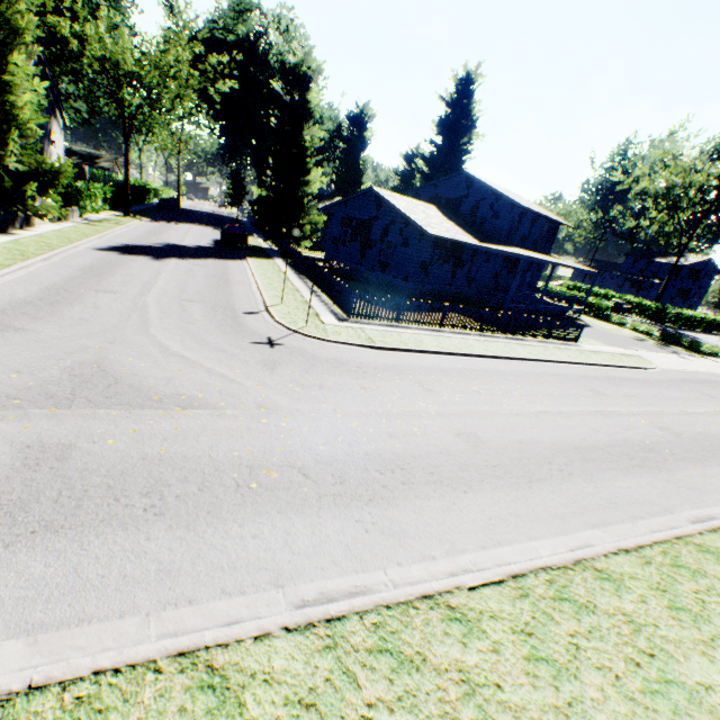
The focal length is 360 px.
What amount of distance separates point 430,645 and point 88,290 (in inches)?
574

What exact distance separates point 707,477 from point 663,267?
7708cm

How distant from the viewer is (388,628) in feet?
13.0

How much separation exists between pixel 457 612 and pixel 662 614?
3.01 m

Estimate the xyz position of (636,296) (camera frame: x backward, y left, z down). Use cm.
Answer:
(-6731, -5164, -1188)

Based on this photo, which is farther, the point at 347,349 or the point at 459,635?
the point at 347,349

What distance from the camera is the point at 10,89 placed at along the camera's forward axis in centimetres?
1677

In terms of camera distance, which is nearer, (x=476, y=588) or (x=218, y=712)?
(x=218, y=712)

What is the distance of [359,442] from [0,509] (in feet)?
17.4

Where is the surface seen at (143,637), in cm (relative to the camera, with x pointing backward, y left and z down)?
(-353, 212, 272)

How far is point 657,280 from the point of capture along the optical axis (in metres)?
61.4

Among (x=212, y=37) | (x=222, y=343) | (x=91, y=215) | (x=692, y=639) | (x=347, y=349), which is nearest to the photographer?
(x=692, y=639)

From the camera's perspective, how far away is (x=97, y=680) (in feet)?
10.1

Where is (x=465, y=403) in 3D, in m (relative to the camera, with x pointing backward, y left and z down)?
(-10.32, -3.02, 1.24)

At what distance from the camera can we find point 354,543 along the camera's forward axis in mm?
5055

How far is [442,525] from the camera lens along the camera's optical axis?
18.8 ft

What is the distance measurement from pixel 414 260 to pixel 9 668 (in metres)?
24.2

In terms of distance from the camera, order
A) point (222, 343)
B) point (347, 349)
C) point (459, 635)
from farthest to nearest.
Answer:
point (347, 349) → point (222, 343) → point (459, 635)

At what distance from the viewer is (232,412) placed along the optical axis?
744 centimetres

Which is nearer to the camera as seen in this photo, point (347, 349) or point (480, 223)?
point (347, 349)

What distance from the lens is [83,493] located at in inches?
193

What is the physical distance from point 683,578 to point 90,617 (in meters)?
7.99

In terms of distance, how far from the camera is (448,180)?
33.1 metres
